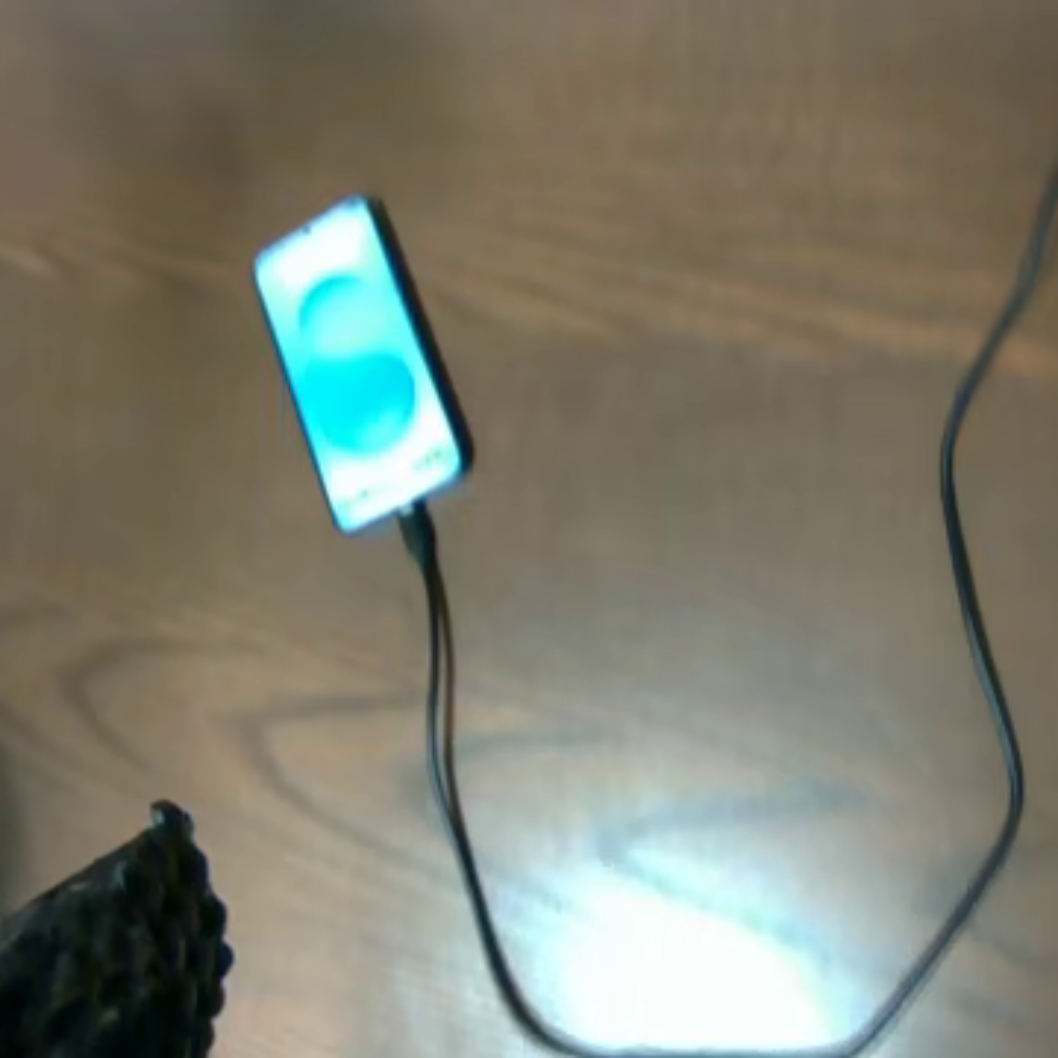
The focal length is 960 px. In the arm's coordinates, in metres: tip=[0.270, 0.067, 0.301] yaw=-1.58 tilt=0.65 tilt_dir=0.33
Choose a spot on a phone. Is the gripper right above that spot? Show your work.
Phone: pixel (371, 386)
Going straight down, the gripper lands at: (839, 745)
Gap right in the picture ≈ -0.218 m
Gap up in the picture ≈ 0.166 m
Picture right, in the arm's axes = (cos(yaw), sin(yaw)) = (cos(-1.58), sin(-1.58)) = (-0.009, -1.000)
Picture up, in the arm's axes = (-sin(yaw), cos(yaw)) = (1.000, -0.009)
Move = gap right × picture right + gap up × picture up = -0.218 × (-0.009, -1.000) + 0.166 × (1.000, -0.009) = (0.168, 0.217) m
Target = tip + move = (0.270, 0.067) + (0.168, 0.217) = (0.438, 0.284) m
Distance to move = √(0.168² + 0.217²) = 0.274 m
Lined up (within 0.02 m)? 0.274 ≥ 0.02, so no
